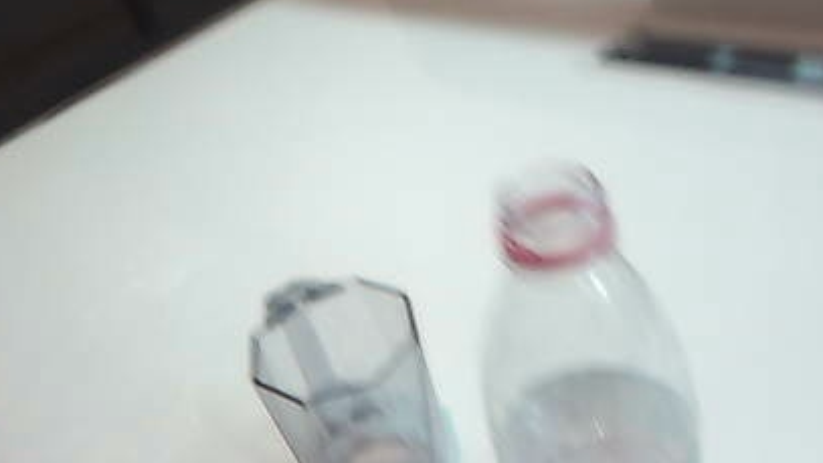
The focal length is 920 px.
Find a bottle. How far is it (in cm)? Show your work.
Pixel: (589, 405)
Edges: (495, 440), (693, 400)
Size in the image = sqrt((693 - 495)**2 + (440 - 400)**2) = 202 px
True size ~ 6.0 cm
Distance from the camera = focal length * true size / size in the image = 920 * 6.0 / 202 = 27.3 cm
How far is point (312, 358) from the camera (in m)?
0.45
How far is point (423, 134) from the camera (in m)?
0.78
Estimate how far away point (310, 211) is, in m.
0.72
